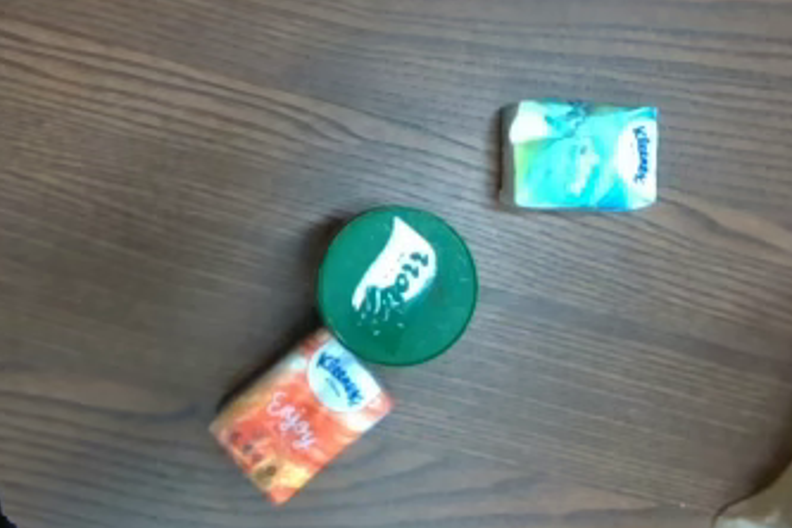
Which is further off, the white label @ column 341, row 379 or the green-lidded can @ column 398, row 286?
The white label.

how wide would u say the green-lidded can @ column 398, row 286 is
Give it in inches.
2.5 in.

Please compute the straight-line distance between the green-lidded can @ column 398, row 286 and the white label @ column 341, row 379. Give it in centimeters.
7.9 cm.

